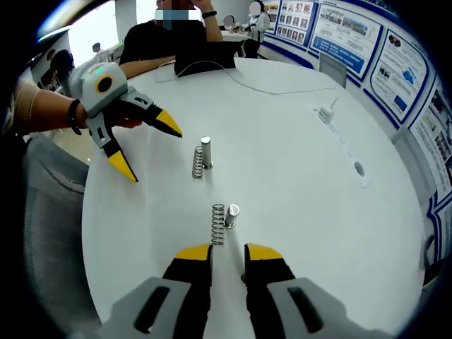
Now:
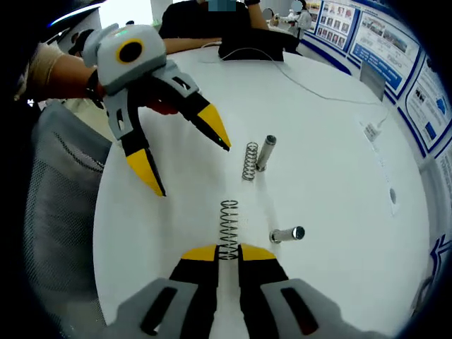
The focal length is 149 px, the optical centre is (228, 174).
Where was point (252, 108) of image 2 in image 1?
[201, 117]
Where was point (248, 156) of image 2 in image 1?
[196, 157]
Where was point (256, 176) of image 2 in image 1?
[204, 174]
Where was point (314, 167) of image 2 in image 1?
[260, 157]
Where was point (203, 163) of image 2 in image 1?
[160, 170]
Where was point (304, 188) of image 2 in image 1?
[251, 177]
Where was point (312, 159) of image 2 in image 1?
[258, 151]
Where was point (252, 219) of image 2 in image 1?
[204, 210]
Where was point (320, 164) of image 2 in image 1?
[267, 154]
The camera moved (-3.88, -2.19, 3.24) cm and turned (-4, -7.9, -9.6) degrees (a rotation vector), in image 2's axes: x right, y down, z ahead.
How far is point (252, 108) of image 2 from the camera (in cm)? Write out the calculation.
In image 1: (201, 117)
Lens distortion: too large to triangulate
Depth by eye: about 25.1 cm
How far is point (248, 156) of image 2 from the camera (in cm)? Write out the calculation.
In image 1: (196, 157)
Lens distortion: small
Without the rotation = (196, 157) rotated by (4, 7.9, 9.6) degrees = (221, 143)
Shift in x = 221 - 248 = -27 px
Pixels from centre = 221 - 228 = -7 px
Depth = (focal length * move right - pixels from centre * move ahead) / shift = (149 * (-3.88) - (-7) * 3.24) / (-27) = (-578.12 - (-22.68)) / (-27) = -555.44 / (-27) = 20.6 cm
